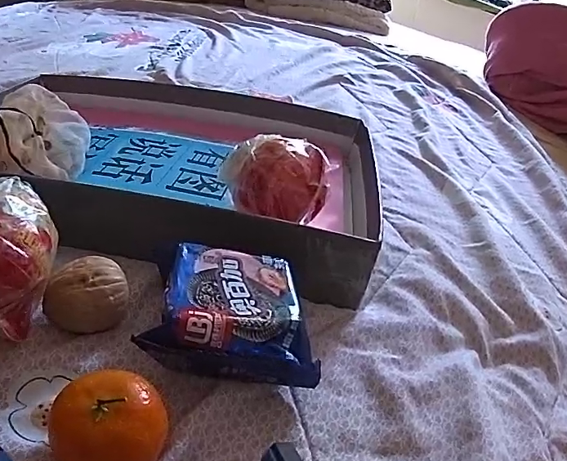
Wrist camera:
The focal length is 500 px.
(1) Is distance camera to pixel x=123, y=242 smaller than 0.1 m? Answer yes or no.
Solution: no
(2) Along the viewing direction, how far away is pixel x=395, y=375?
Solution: 201 mm
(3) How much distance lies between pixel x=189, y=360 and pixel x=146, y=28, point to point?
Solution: 731 mm
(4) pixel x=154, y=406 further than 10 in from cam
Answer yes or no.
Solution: no
